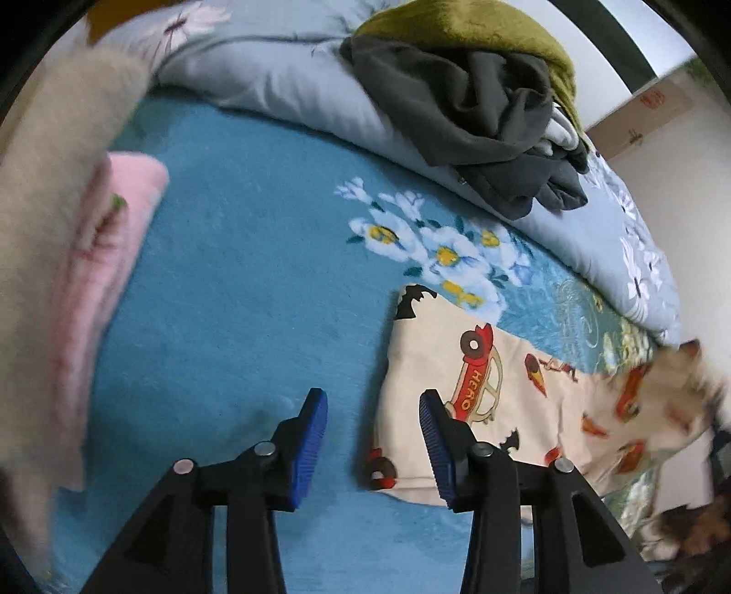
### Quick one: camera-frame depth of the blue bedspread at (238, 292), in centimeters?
16.9 centimeters

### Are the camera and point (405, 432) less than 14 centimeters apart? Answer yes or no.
No

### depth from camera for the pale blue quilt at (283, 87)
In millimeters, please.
183 millimeters

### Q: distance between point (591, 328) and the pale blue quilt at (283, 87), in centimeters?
50.7 centimeters

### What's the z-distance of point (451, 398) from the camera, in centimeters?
19.9 centimeters

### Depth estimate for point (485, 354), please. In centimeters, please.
22.5 centimeters

